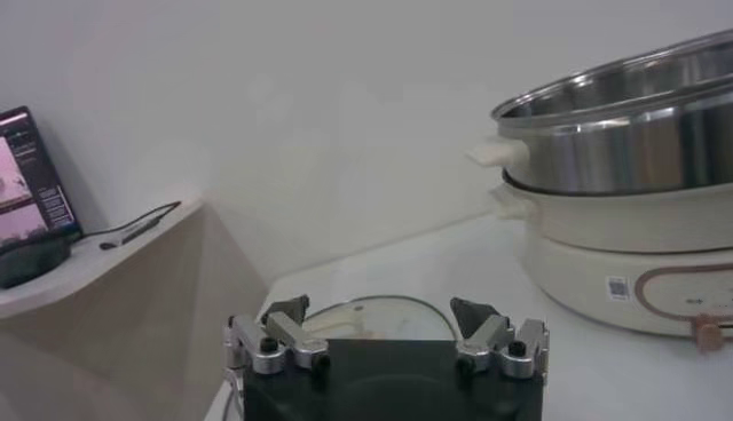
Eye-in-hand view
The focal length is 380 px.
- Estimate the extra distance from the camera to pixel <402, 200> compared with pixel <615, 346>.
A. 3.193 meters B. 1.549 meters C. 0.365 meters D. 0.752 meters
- C.
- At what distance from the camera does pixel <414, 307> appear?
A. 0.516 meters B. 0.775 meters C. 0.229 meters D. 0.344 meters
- A.
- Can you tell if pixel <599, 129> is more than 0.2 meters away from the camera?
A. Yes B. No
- A.
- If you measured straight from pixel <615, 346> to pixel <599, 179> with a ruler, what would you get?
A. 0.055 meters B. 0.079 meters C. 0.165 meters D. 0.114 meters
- C.
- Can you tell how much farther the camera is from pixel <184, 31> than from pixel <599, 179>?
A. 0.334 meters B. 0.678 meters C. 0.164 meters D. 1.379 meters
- A.
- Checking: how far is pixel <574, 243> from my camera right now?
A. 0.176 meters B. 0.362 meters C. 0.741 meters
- B.
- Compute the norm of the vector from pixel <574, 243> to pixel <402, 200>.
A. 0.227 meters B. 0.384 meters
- B.
